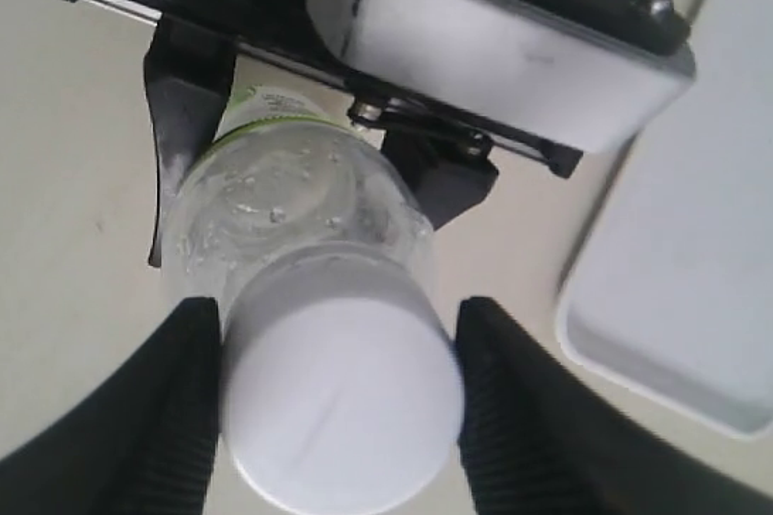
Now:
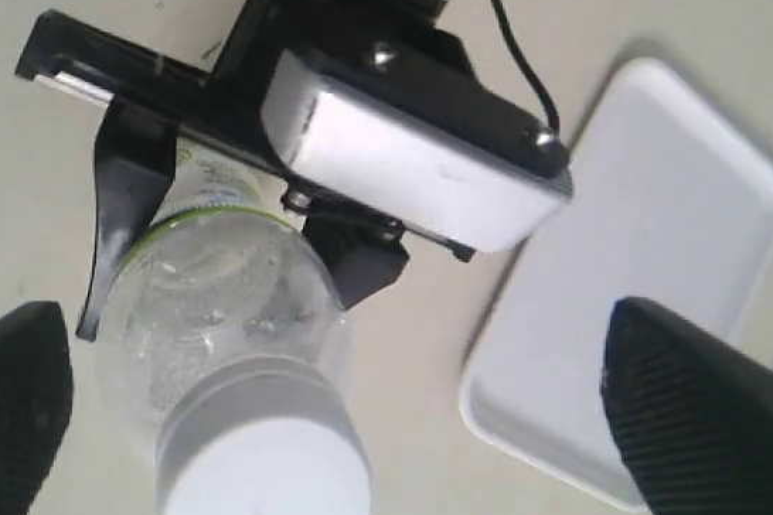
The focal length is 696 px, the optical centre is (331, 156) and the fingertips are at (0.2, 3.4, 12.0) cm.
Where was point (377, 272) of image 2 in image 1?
[463, 190]
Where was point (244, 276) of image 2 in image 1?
[310, 179]
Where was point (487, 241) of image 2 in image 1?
[589, 137]
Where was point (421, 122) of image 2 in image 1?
out of view
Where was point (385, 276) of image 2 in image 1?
[472, 194]
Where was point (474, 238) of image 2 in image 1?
[574, 135]
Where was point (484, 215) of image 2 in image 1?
[585, 104]
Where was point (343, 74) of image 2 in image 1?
out of view
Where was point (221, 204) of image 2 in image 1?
[282, 116]
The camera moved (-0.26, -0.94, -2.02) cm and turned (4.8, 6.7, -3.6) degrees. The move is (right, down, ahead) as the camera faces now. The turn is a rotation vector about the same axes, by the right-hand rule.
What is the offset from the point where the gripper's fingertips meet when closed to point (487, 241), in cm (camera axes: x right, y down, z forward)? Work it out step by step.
Match in image 1: (589, 137)
Lens distortion: small
With the camera's turn undone = (589, 137) rotated by (-4.8, -6.7, 3.6) degrees = (499, 208)
Disparity in y = 208 - 241 = -33 px
Pixels from centre = 208 - 156 = 52 px
Depth = (focal length * move down - pixels from centre * move ahead) / disparity = (696 * (-0.94) - 52 * (-2.02)) / (-33) = (-654.24 - (-105.04)) / (-33) = -549.2 / (-33) = 16.6 cm
Right of the camera = (x - centre x) * depth / focal length = (487 - 331) * 16.6 / 696 = 3.7 cm
Down from the camera = (y - centre y) * depth / focal length = (241 - 156) * 16.6 / 696 = 2.0 cm
From the fingertips = (right, down, depth) - fingertips = (3.7, 2.0, 16.6) - (0.2, 3.4, 12.0) = (3.5, -1.4, 4.6) cm
If I closed now, would that point be between the fingertips? no
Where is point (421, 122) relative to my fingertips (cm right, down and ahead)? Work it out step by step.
Match in image 1: out of view, so can't triangulate
Depth ~ 14.7 cm
Right of the camera = (x - centre x) * depth / focal length = (421 - 331) * 14.7 / 696 = 1.9 cm
Down from the camera = (y - centre y) * depth / focal length = (122 - 156) * 14.7 / 696 = -0.7 cm
From the fingertips = (right, down, depth) - fingertips = (1.9, -0.7, 14.7) - (0.2, 3.4, 12.0) = (1.7, -4.1, 2.7) cm
If I closed now, would that point be between the fingertips? no
